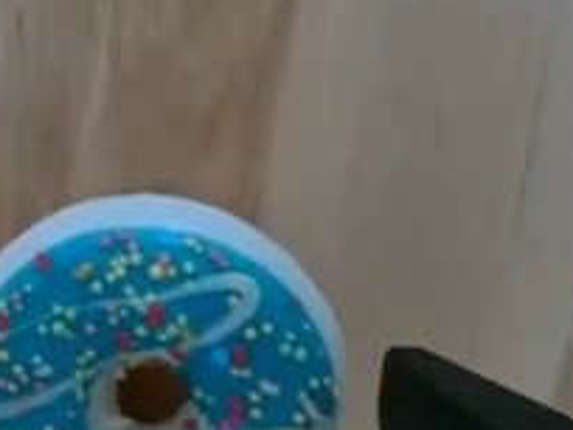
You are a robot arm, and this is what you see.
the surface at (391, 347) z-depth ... 12.6 centimeters
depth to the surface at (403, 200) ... 12.1 centimeters
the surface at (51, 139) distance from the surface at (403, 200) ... 4.5 centimeters
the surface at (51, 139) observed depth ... 11.2 centimeters
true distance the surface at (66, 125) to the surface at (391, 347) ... 5.2 centimeters
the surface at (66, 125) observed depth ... 11.2 centimeters
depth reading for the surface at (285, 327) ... 10.4 centimeters
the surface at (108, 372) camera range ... 10.3 centimeters
